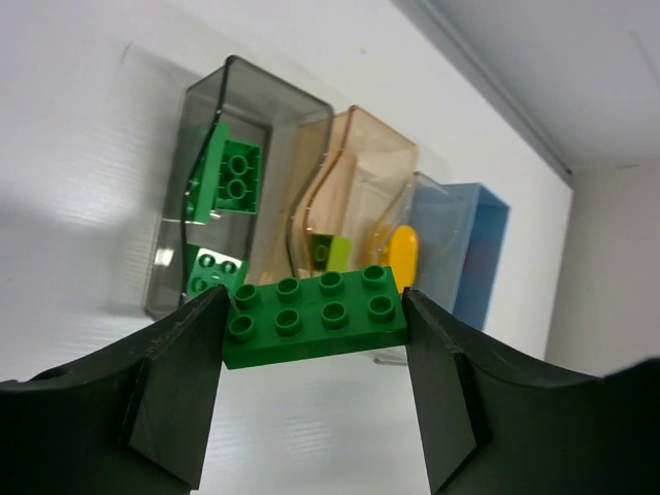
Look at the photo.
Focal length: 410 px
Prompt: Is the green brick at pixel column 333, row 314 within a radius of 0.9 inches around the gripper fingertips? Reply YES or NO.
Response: YES

